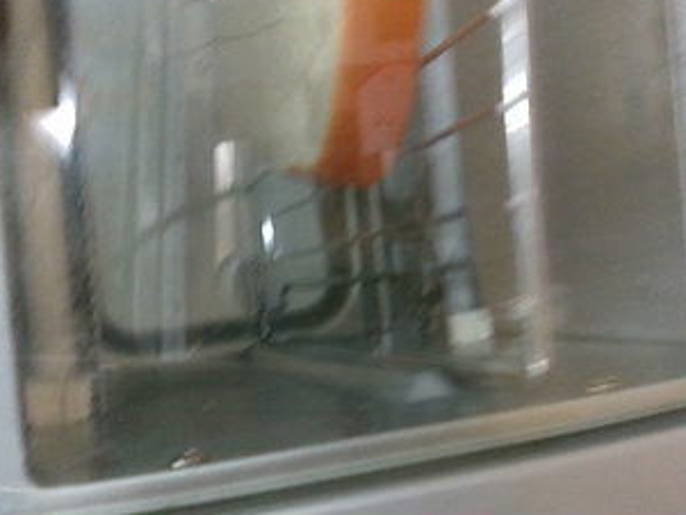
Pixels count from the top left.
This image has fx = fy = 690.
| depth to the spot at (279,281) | 0.333 meters |
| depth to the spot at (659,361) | 0.154 meters |
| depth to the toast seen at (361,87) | 0.162 meters |
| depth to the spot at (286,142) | 0.196 meters |
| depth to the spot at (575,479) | 0.124 meters |
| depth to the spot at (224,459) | 0.121 meters |
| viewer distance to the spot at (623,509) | 0.125 meters |
